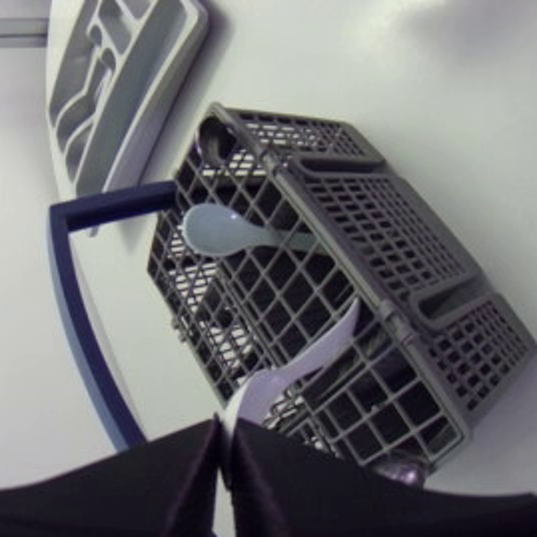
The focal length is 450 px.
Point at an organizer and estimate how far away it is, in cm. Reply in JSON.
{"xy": [292, 170], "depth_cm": 22.5}
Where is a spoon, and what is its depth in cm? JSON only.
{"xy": [222, 234], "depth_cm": 20.5}
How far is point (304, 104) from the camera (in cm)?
33.0
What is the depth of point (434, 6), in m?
0.218
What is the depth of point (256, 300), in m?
0.240
